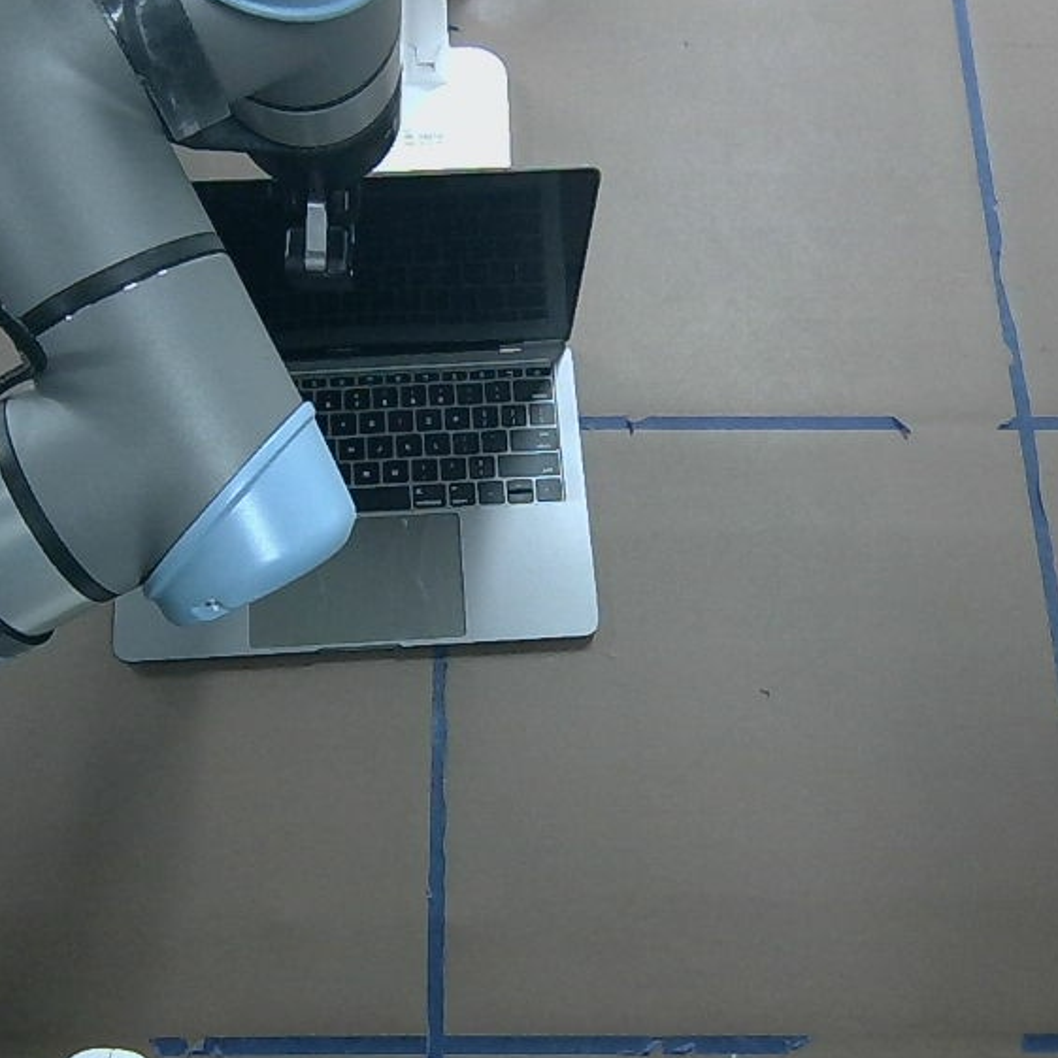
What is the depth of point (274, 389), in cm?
42.4
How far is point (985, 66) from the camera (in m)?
1.011
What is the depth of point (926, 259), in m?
0.946
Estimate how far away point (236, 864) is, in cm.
79.2
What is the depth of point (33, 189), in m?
0.392
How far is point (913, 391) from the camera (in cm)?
91.0
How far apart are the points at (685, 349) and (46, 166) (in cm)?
60.2
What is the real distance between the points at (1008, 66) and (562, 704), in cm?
61.9
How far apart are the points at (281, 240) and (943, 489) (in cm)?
48.8
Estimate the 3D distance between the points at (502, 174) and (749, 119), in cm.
20.6
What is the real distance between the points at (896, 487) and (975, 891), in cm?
26.8
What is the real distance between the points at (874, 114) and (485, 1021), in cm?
71.0
